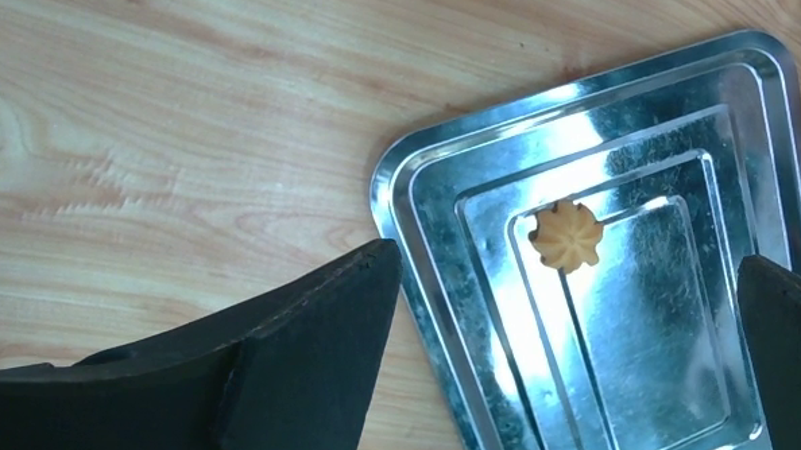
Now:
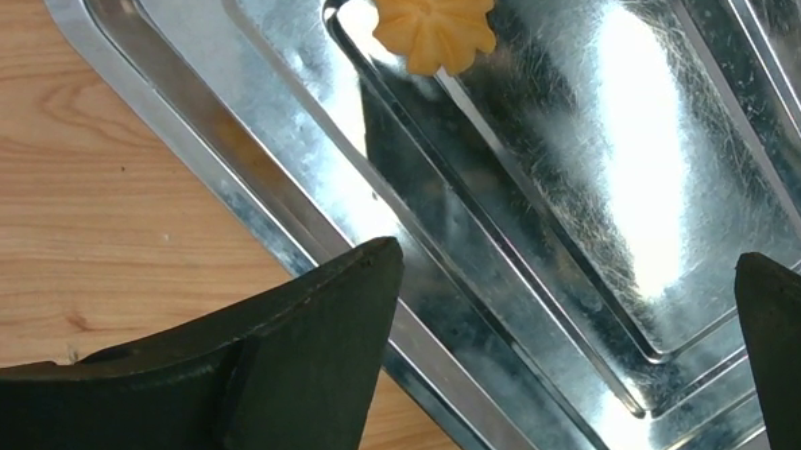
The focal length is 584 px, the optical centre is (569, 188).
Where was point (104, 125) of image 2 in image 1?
hidden
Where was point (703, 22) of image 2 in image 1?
[706, 273]
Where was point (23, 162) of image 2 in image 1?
[298, 265]
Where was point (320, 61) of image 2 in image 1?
[496, 248]
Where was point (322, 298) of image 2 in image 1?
on the gripper
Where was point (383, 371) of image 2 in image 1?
[461, 443]
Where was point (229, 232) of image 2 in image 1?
[399, 334]
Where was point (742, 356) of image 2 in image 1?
out of view
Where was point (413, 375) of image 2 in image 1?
out of view
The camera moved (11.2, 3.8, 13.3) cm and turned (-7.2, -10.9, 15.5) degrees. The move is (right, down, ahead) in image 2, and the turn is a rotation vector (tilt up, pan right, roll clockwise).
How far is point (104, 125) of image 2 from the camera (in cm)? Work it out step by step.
Match in image 1: hidden, so can't triangulate
Depth by eye ≈ 19.4 cm
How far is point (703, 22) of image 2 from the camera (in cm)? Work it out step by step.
Match in image 1: (706, 273)
Lens distortion: small
With the camera's turn undone = (706, 273) rotated by (7.2, 10.9, -15.5) degrees = (837, 145)
Parallax in x = 837 - 703 = 134 px
Pixels from centre = 837 - 569 = 268 px
Depth = (focal length × move right - pixels from centre × move ahead) / parallax = (584 × 11.2 - 268 × 13.3) / 134 = (6540.8 - 3564.4) / 134 = 2976.4 / 134 = 22.2 cm
